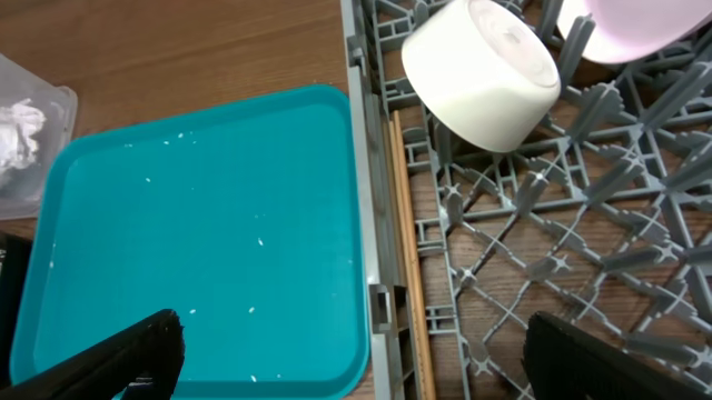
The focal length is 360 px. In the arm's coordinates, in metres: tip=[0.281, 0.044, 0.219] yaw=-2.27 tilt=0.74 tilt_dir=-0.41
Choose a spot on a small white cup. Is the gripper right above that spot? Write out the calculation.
Small white cup: pixel (478, 62)
Spot straight below the gripper: (419, 309)
Offset right in the image ~ 0.051 m
Offset up in the image ~ 0.147 m
Image right, in the arm's axes = (cos(yaw), sin(yaw)) = (cos(-2.27), sin(-2.27)) = (-0.644, -0.765)
Image up, in the arm's axes = (-sin(yaw), cos(yaw)) = (0.765, -0.644)
Move = offset right * image right + offset up * image up = 0.051 * (-0.644, -0.765) + 0.147 * (0.765, -0.644) = (0.080, -0.134) m
Target = tip + move = (0.281, 0.044) + (0.080, -0.134) = (0.361, -0.090) m
Length of the move = sqrt(0.080**2 + (-0.134)**2) = 0.156 m
Lined up (within 0.02 m)? 0.156 >= 0.02, so no
